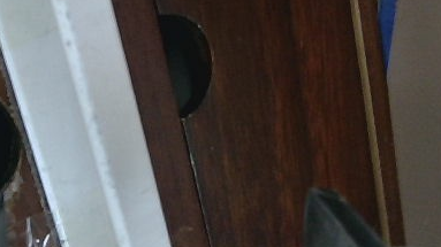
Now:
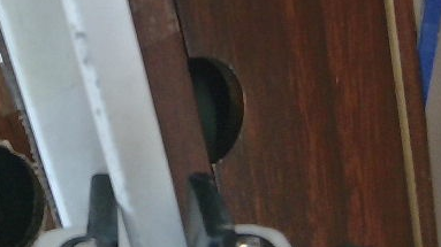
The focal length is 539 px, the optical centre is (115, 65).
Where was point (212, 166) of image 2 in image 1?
[181, 120]
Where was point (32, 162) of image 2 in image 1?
[8, 105]
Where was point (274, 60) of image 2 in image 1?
[241, 21]
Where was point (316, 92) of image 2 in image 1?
[281, 54]
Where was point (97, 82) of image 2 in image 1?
[67, 14]
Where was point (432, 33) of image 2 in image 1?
[391, 2]
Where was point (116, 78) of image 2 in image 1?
[86, 13]
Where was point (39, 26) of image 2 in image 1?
out of view
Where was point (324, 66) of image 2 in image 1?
[288, 29]
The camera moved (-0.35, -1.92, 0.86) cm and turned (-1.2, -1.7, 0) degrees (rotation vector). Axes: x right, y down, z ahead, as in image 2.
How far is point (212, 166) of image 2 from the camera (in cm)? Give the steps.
In image 1: (181, 120)
Lens distortion: small
With the camera's turn undone = (181, 120) rotated by (1.2, 1.7, 0) degrees = (197, 109)
Parallax in y = 109 - 166 = -57 px
Pixels from centre = 109 - 65 = 44 px
Depth = (focal length * move down - pixels from centre * move ahead) / parallax = (539 * (-1.92) - 44 * 0.86) / (-57) = (-1034.88 - 37.84) / (-57) = -1072.72 / (-57) = 18.8 cm
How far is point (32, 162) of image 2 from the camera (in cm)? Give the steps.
In image 1: (8, 105)
Lens distortion: small
With the camera's turn undone = (8, 105) rotated by (1.2, 1.7, 0) degrees = (25, 93)
Parallax in y = 93 - 162 = -69 px
Pixels from centre = 93 - 65 = 28 px
Depth = (focal length * move down - pixels from centre * move ahead) / parallax = (539 * (-1.92) - 28 * 0.86) / (-69) = (-1034.88 - 24.08) / (-69) = -1058.96 / (-69) = 15.3 cm
